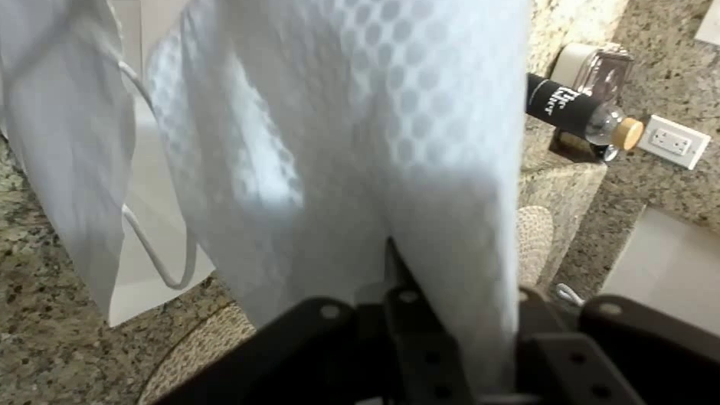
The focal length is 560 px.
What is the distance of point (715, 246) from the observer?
1130mm

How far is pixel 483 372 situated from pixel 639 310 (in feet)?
0.117

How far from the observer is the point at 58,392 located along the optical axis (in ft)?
1.891

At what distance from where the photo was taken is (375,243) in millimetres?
151

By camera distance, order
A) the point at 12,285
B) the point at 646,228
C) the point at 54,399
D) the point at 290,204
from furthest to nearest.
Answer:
the point at 646,228 > the point at 54,399 > the point at 12,285 > the point at 290,204

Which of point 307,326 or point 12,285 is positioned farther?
point 12,285

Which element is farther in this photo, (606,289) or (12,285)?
(606,289)

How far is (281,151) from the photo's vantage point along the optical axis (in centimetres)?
15.8

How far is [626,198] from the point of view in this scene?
1232 mm

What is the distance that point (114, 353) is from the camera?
0.602 metres

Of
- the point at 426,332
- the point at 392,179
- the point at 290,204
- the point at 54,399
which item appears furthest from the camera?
the point at 54,399

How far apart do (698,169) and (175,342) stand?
102.1cm

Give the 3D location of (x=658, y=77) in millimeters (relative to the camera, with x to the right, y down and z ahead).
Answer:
(597, -250, 1169)

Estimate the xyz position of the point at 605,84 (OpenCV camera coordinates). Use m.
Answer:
(0.489, -0.235, 1.159)

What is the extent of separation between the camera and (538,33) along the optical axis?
1045 millimetres

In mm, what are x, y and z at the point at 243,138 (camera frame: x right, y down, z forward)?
(-34, -18, 161)

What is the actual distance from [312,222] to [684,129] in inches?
46.66

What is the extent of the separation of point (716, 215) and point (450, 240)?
119.1 cm

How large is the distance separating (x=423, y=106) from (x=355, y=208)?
1.52 inches

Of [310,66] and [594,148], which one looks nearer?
[310,66]

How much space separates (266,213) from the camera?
164 mm

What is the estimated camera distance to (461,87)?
0.121m
